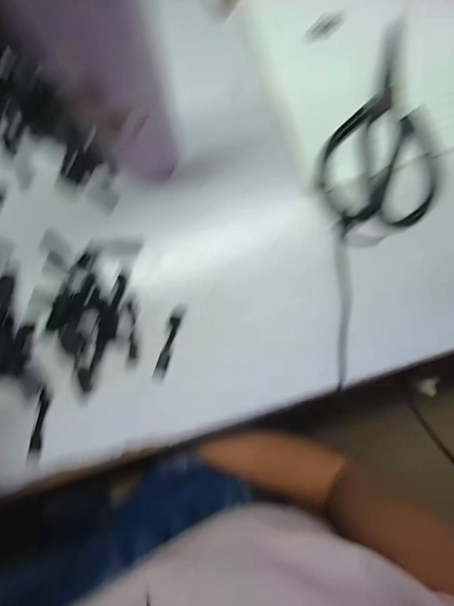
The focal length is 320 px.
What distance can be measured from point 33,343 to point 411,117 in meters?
0.37

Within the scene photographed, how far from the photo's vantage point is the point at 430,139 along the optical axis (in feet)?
0.90

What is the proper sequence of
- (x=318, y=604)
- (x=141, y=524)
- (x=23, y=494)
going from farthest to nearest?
(x=141, y=524)
(x=23, y=494)
(x=318, y=604)

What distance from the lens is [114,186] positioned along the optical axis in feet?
0.91

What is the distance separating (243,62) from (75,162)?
0.17 metres

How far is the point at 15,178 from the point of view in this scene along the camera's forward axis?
0.906 ft

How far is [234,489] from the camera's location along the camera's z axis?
0.36m

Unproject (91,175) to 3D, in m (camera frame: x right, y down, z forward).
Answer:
(-0.117, -0.109, 0.276)

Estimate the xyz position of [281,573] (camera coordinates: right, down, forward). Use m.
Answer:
(0.034, 0.168, 0.200)

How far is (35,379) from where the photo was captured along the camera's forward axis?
0.850 ft

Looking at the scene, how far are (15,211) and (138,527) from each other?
1.086ft

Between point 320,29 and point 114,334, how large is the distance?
1.057 ft

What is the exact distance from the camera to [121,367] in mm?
267

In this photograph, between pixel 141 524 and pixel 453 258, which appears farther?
pixel 141 524

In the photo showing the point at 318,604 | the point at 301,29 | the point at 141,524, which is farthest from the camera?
the point at 141,524

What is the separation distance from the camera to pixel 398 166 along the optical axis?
27.5 cm

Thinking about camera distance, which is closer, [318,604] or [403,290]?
[318,604]

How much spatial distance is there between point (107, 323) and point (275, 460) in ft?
0.80

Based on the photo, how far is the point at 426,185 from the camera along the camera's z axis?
0.28 m

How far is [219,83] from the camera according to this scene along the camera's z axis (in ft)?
0.94

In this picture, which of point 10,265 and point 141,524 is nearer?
point 10,265

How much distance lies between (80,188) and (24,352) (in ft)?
0.47

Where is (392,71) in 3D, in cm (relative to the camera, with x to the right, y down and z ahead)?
(14.5, -20.2, 28.1)
